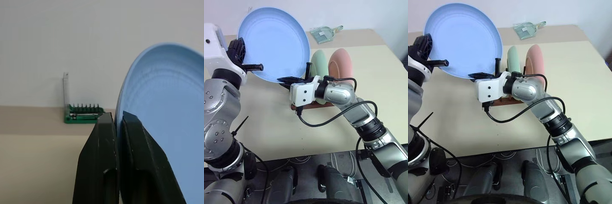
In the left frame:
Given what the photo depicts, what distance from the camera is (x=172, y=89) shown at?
16.9 centimetres

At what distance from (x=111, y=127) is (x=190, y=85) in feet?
0.48

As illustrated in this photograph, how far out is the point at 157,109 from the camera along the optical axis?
0.15m

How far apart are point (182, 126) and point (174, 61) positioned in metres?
0.07

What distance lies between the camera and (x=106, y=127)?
0.250ft

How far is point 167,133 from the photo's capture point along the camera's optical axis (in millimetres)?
146

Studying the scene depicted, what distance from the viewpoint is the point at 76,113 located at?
2.022 ft

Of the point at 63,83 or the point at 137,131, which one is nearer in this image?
the point at 137,131

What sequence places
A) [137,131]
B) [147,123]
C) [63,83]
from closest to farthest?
[137,131], [147,123], [63,83]

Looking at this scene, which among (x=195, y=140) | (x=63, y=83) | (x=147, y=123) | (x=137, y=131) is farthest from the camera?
(x=63, y=83)

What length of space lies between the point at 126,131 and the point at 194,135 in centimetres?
12.1

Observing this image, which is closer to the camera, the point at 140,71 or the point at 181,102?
the point at 140,71

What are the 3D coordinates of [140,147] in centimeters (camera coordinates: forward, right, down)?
(6.7, 1.5, 1.8)

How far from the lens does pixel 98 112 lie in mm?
646

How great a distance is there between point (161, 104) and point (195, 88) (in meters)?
0.06

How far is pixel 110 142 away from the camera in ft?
0.22

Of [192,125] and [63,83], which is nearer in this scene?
[192,125]

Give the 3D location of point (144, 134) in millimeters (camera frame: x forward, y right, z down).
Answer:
(73, 18, 14)

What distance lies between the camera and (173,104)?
0.16 meters

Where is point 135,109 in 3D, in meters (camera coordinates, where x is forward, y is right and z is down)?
(0.132, 0.026, 0.006)

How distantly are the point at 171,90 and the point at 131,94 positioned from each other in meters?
0.06

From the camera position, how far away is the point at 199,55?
18.3cm
